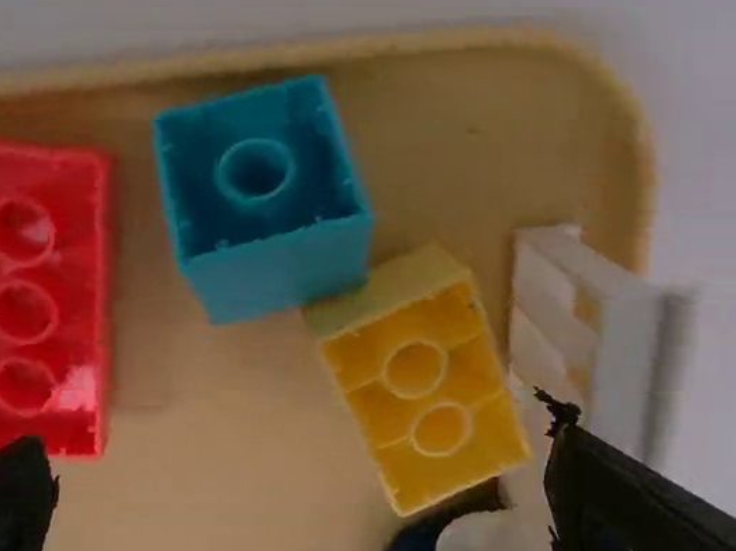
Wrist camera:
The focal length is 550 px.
Suppose a calibration error shifted a marker from the yellow brick at x=433, y=402 to the teal brick at x=258, y=247. In which direction is the shift, left or right?
A) left
B) right
-> A
In a horizontally flipped copy of this photo, which side would the teal brick at x=258, y=247 be on compared with the yellow brick at x=433, y=402, right or left?
A) right
B) left
-> A
If the items were numbered upward starting from the bottom of the picture, which of the teal brick at x=258, y=247 or the red brick at x=58, y=340 gets the smaller number?
A) the teal brick
B) the red brick
-> B
